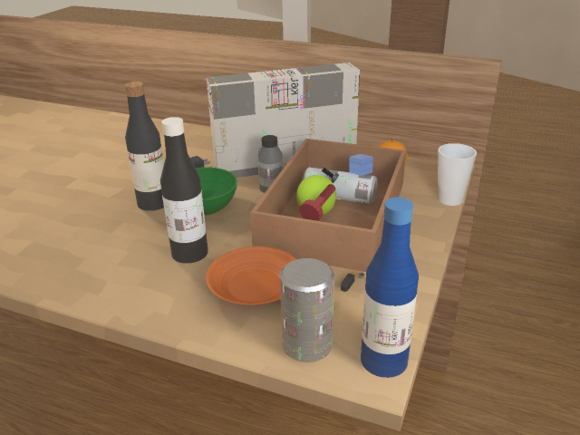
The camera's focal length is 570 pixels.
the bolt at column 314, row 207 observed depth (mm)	918
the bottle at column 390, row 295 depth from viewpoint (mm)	640
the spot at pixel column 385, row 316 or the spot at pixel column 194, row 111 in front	spot at pixel column 385, row 316
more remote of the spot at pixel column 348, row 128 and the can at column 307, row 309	spot at pixel column 348, row 128
